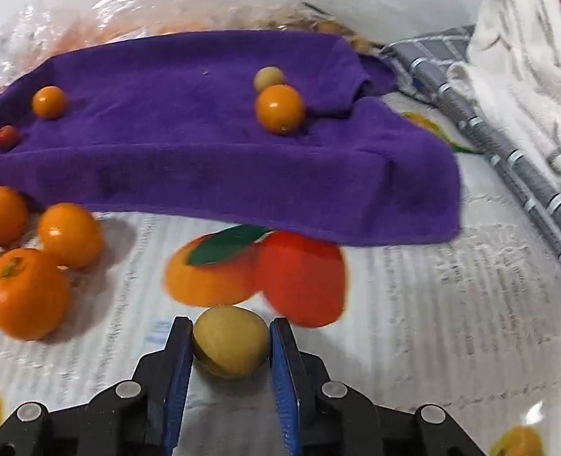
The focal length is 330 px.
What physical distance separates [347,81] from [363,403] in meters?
0.206

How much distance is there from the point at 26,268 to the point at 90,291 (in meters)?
0.037

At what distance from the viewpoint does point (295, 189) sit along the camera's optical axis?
15.1 centimetres

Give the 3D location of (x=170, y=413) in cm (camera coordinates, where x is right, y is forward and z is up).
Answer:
(-2.4, 6.4, -4.3)

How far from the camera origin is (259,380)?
4.51 inches

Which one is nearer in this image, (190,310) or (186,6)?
(190,310)

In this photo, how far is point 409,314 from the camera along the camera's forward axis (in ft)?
0.441

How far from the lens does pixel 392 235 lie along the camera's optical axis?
15.7cm

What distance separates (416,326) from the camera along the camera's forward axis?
131 mm

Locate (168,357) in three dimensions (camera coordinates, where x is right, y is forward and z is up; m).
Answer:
(-0.030, 0.082, -0.036)

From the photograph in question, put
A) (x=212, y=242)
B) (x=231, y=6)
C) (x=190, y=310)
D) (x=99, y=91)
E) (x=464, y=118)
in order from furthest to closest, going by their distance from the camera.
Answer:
(x=231, y=6) → (x=99, y=91) → (x=464, y=118) → (x=212, y=242) → (x=190, y=310)

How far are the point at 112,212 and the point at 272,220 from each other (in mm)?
90

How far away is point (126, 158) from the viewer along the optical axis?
0.486 feet

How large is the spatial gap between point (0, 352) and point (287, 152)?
0.168m

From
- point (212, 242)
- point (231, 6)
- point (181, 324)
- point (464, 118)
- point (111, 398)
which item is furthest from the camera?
point (231, 6)

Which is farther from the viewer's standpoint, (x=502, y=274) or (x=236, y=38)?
(x=236, y=38)

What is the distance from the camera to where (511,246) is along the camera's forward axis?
0.530 ft

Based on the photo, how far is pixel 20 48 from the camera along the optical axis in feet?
0.927

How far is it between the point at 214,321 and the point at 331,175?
82 mm

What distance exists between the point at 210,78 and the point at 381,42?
219 mm

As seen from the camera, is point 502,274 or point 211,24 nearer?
point 502,274

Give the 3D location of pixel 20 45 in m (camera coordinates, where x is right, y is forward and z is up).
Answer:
(-0.327, 0.282, 0.251)

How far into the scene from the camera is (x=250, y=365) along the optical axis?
100mm
